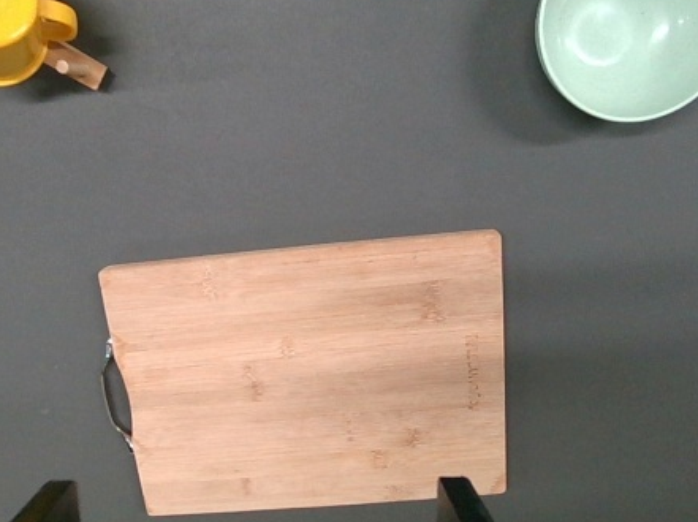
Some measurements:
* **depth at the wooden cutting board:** 52.6 cm
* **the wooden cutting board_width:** 32.2 cm
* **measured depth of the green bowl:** 43.9 cm
